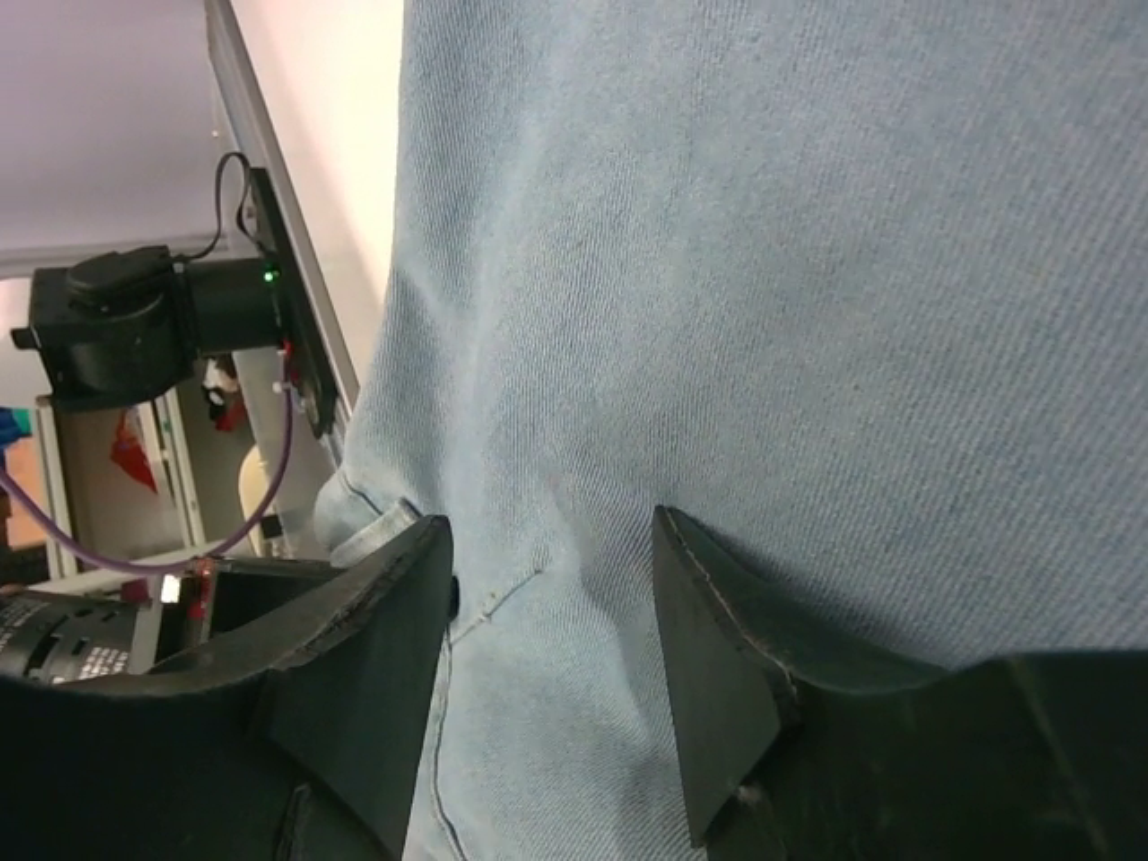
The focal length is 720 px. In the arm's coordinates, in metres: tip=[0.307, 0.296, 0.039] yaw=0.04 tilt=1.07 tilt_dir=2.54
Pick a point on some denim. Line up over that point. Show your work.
Denim: pixel (786, 269)
Spot straight below the gripper: (576, 528)
Error right in the image ≈ 0.048 m
Error up in the image ≈ 0.056 m
Image right, in the arm's axes = (cos(yaw), sin(yaw)) = (cos(0.04), sin(0.04)) = (0.999, 0.040)
Image up, in the arm's axes = (-sin(yaw), cos(yaw)) = (-0.040, 0.999)
Move = error right × image right + error up × image up = 0.048 × (0.999, 0.040) + 0.056 × (-0.040, 0.999) = (0.046, 0.058) m
New position = tip + move = (0.307, 0.296) + (0.046, 0.058) = (0.353, 0.354) m
Distance to move = √(0.046² + 0.058²) = 0.074 m
Lined up already (within 0.02 m)? 0.074 ≥ 0.02, so no
